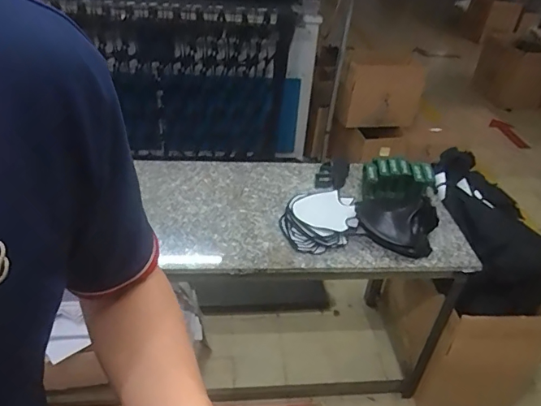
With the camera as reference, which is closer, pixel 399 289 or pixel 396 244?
pixel 396 244

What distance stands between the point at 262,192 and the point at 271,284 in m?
0.69

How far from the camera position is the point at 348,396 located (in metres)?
1.67

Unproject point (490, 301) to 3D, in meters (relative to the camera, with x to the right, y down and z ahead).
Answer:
(0.664, 0.298, 1.377)

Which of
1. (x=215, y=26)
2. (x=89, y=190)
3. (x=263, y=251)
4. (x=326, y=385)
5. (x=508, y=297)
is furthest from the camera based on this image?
(x=215, y=26)

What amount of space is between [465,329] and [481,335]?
0.05m

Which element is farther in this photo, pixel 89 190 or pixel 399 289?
pixel 399 289

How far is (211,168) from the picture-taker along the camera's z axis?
5.078ft

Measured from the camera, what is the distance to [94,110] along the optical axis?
0.26 metres

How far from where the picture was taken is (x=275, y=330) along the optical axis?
6.276 feet

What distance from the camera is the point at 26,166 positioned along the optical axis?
0.23 m

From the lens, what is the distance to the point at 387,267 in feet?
4.07

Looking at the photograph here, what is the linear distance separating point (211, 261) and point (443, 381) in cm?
90.3

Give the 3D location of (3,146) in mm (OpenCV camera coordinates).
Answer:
(-126, -27, 215)

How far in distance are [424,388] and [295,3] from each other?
1.78 m

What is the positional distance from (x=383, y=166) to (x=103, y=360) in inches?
46.21

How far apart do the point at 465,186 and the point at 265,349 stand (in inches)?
38.67

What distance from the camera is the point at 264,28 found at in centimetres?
209.6

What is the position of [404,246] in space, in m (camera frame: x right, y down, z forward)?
(0.364, 0.118, 1.234)

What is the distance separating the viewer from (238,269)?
1192 mm

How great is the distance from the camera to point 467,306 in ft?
4.53

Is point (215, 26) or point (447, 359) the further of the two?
point (215, 26)

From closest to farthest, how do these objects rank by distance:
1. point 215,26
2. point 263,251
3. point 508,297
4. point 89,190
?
point 89,190
point 263,251
point 508,297
point 215,26
